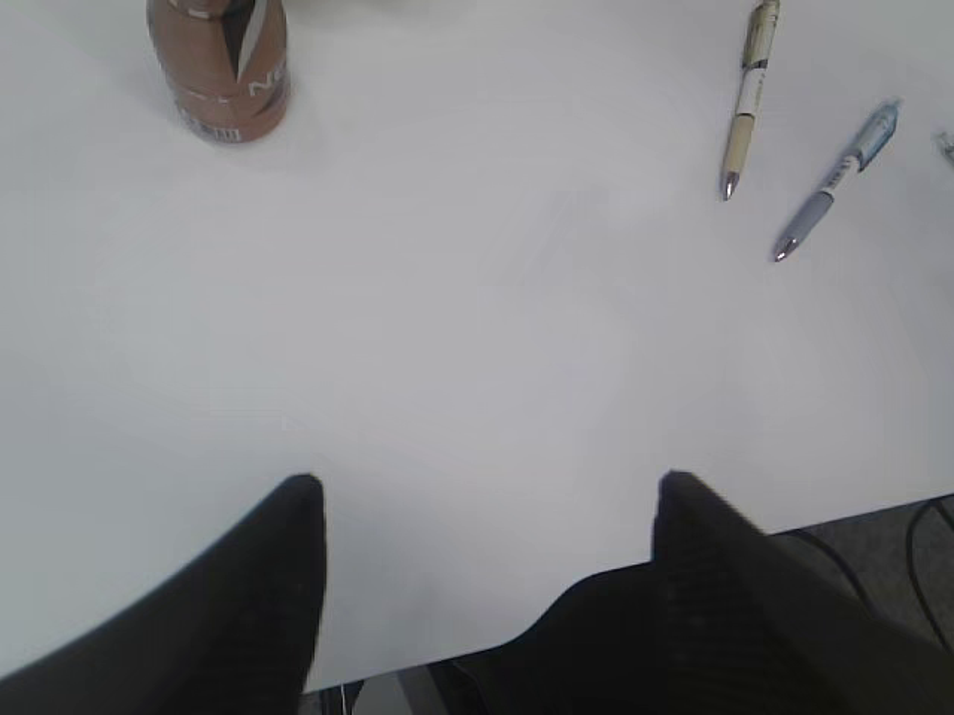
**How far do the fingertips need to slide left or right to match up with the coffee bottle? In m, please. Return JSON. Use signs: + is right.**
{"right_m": -0.105}

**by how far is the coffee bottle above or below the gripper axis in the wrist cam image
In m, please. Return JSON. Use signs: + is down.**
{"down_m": -0.073}

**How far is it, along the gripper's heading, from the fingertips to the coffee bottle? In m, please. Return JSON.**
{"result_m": 0.215}

